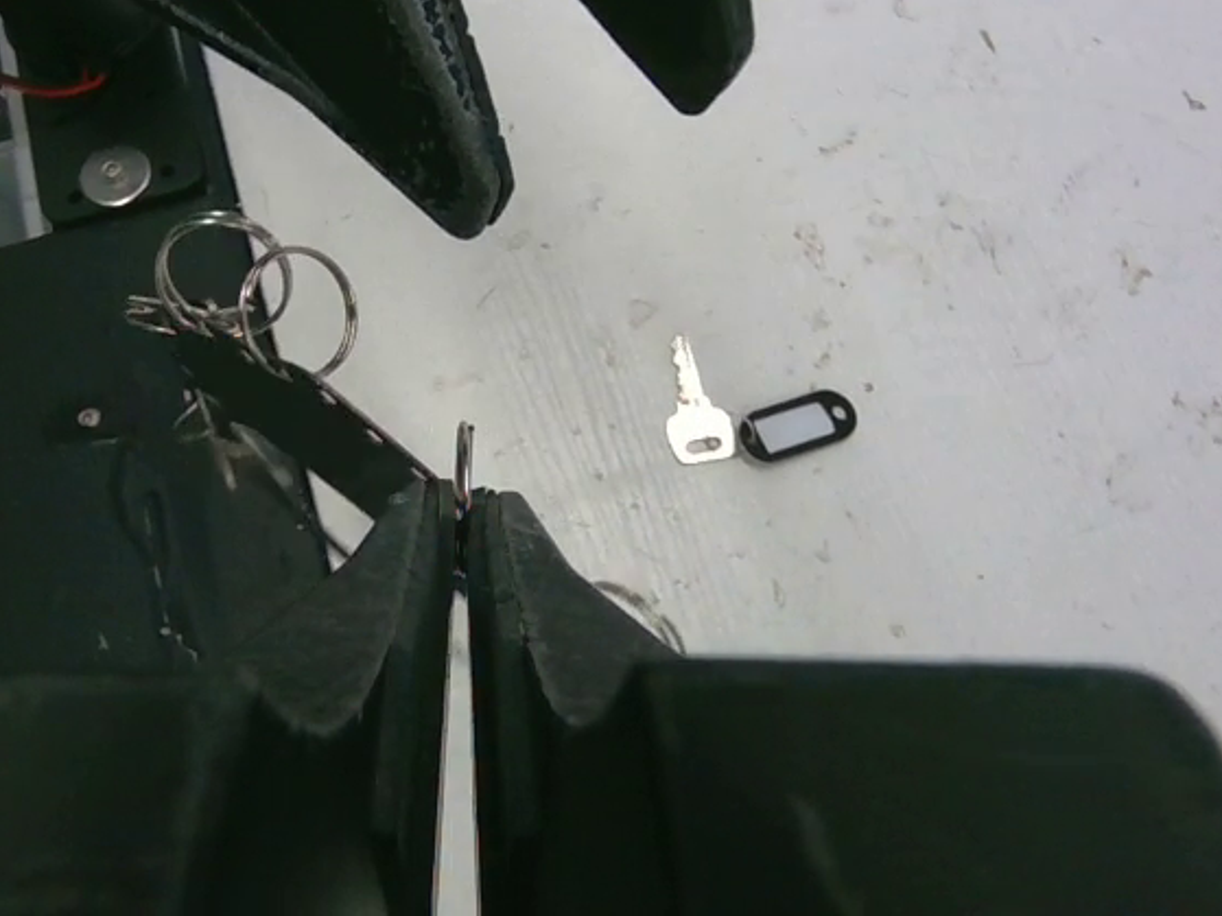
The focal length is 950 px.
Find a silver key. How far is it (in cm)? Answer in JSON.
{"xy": [700, 429], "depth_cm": 37.2}
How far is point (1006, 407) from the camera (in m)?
0.37
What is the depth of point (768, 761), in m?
0.03
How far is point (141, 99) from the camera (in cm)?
41.8
